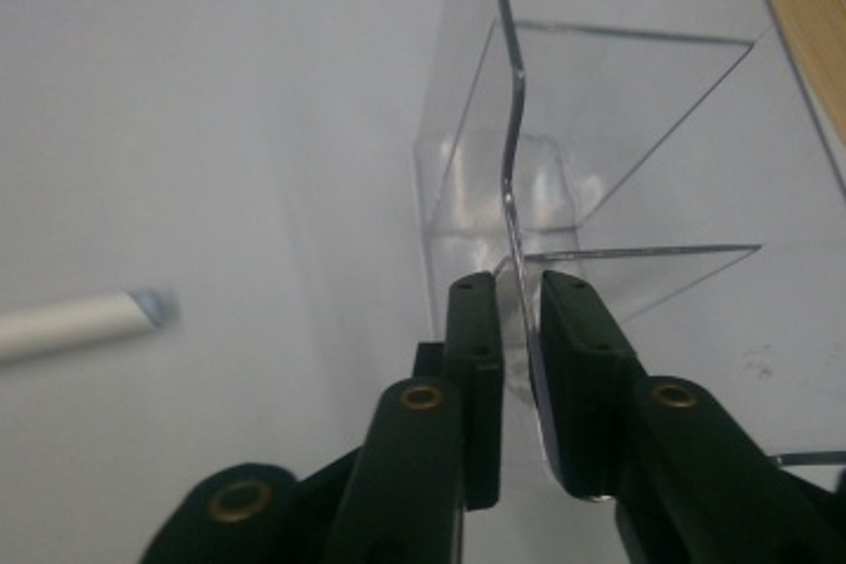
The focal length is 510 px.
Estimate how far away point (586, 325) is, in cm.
8.1
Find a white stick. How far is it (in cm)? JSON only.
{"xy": [36, 332], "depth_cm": 13.4}
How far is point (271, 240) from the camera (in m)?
0.170
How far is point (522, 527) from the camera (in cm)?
15.8
